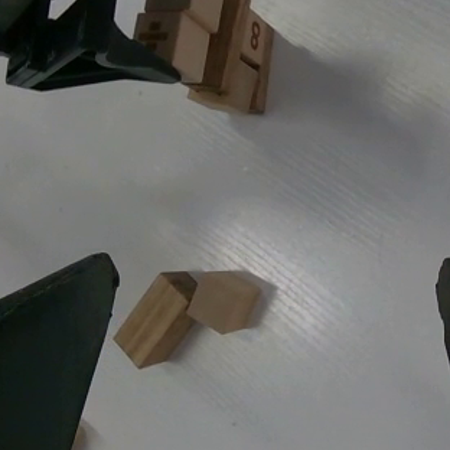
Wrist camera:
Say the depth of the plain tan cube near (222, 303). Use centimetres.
35.2 centimeters

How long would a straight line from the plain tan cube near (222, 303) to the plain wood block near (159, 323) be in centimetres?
4.8 centimeters

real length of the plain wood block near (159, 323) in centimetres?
6.5 centimeters

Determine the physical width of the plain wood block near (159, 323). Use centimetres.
3.6 centimeters

